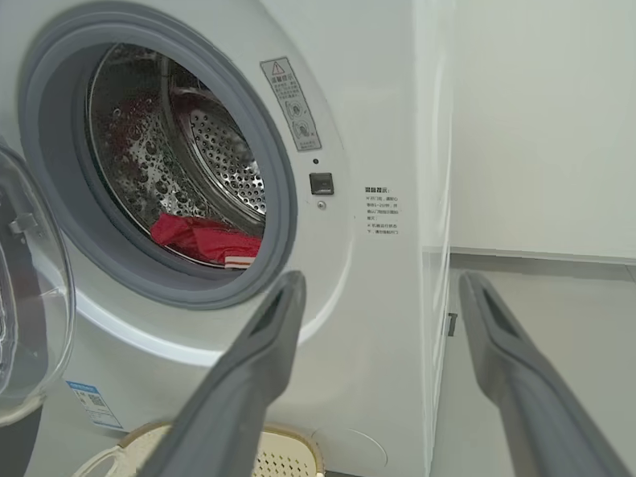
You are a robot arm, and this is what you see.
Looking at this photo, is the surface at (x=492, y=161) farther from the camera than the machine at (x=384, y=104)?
Yep
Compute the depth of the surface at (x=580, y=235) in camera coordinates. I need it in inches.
~33 in
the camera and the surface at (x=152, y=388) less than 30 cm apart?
Nope
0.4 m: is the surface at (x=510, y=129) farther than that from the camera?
Yep
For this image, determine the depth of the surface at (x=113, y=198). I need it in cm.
~58 cm
